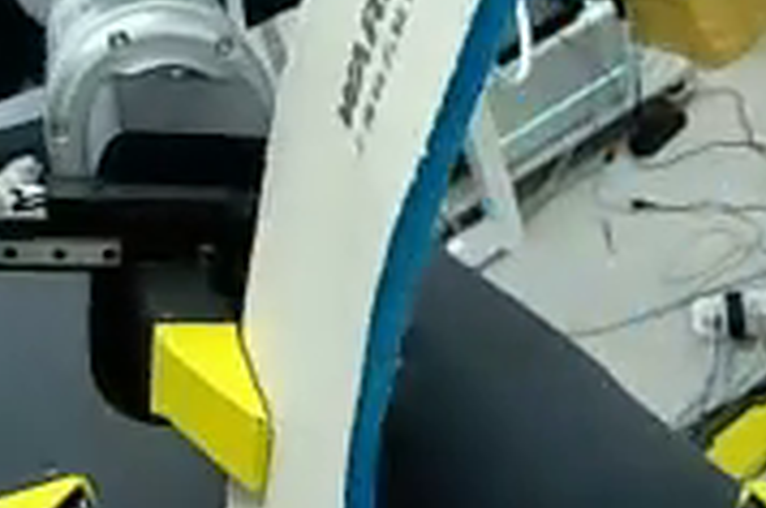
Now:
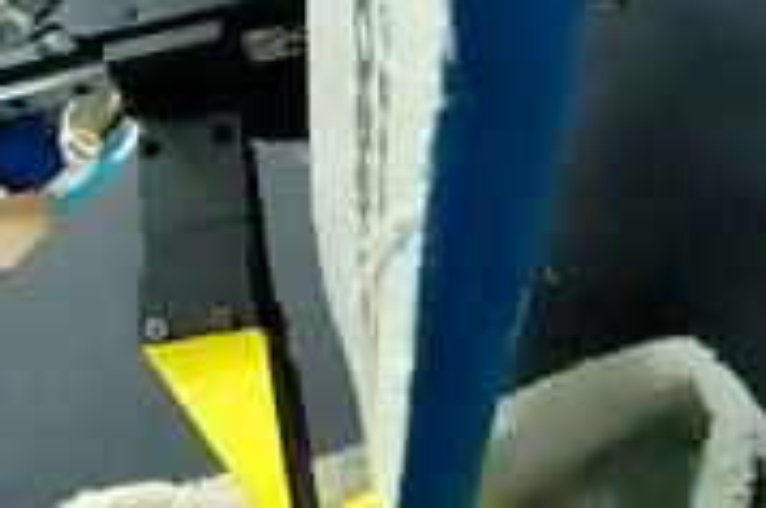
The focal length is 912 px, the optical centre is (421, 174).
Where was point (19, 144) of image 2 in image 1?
out of view
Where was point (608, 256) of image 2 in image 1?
out of view
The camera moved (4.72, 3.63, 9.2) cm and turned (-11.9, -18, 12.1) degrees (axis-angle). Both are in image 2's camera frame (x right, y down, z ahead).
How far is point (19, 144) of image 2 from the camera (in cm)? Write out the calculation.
Same point in image 1: out of view, so can't triangulate
Estimated depth ≈ 398.4 cm
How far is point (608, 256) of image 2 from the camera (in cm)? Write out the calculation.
Same point in image 1: out of view, so can't triangulate
Estimated depth ≈ 27.1 cm
